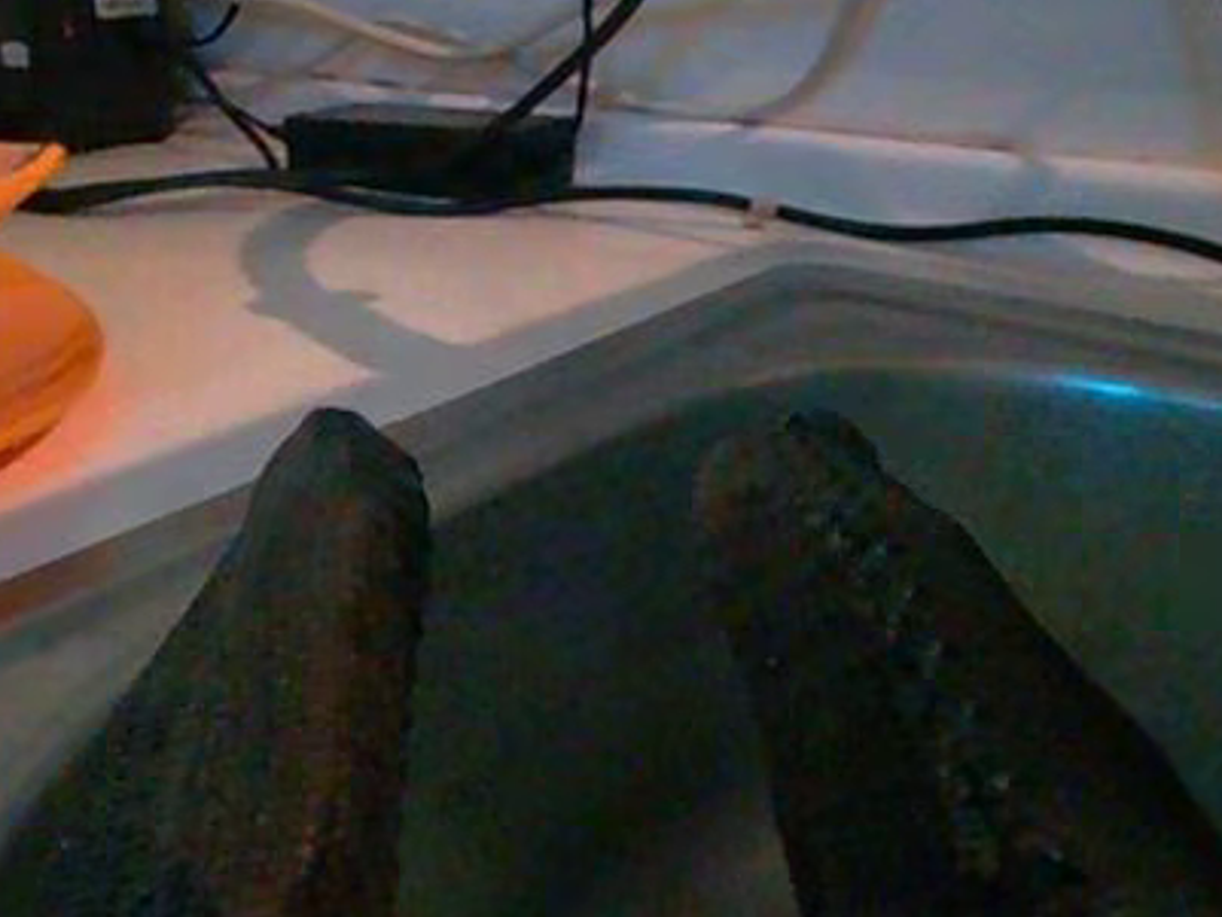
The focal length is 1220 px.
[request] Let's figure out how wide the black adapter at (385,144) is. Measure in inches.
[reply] 1.6
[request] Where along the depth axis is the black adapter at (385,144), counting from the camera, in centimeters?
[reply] 53.4
